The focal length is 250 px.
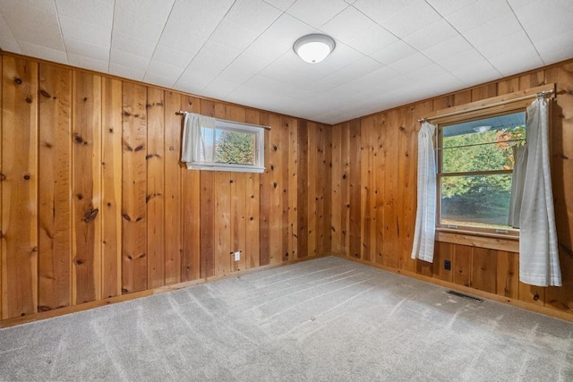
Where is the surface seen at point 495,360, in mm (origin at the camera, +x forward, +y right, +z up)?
(1726, 1448, -1172)

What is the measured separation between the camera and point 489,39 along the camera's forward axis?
1.94 m

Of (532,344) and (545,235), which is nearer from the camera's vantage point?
(532,344)

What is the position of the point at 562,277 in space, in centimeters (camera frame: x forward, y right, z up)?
(227, 252, -79)

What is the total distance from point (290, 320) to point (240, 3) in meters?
2.46

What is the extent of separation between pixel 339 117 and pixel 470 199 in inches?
85.7

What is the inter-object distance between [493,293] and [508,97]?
207 cm

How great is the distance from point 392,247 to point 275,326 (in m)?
2.23

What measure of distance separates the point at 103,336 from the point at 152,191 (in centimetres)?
144

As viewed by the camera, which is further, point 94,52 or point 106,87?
point 106,87

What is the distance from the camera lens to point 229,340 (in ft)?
6.36

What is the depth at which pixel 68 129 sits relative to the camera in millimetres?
2391

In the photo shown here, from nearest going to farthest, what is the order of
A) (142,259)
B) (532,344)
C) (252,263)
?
(532,344)
(142,259)
(252,263)

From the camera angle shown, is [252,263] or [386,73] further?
[252,263]

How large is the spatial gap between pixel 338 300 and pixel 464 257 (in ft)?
5.23

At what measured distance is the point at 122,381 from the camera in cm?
153

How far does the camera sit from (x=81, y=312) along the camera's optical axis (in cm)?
238

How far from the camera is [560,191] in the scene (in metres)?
2.30

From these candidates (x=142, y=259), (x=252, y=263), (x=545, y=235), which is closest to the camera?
(x=545, y=235)

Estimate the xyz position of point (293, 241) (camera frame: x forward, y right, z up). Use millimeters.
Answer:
(4078, 110, -821)

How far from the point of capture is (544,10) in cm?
162

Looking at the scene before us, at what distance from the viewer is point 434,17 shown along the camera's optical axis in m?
1.70

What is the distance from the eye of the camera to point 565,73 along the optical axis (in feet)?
7.46
